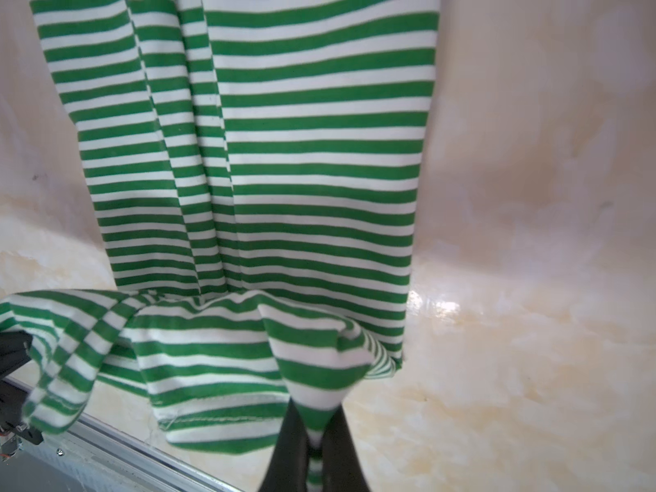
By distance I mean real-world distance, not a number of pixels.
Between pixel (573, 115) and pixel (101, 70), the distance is 8.2 in.
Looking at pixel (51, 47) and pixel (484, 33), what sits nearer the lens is pixel (484, 33).
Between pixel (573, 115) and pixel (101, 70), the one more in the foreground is pixel (573, 115).
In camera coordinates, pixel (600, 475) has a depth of 5.9 in.
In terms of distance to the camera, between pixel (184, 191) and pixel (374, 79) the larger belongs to pixel (184, 191).
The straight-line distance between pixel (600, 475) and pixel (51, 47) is 13.8 in.
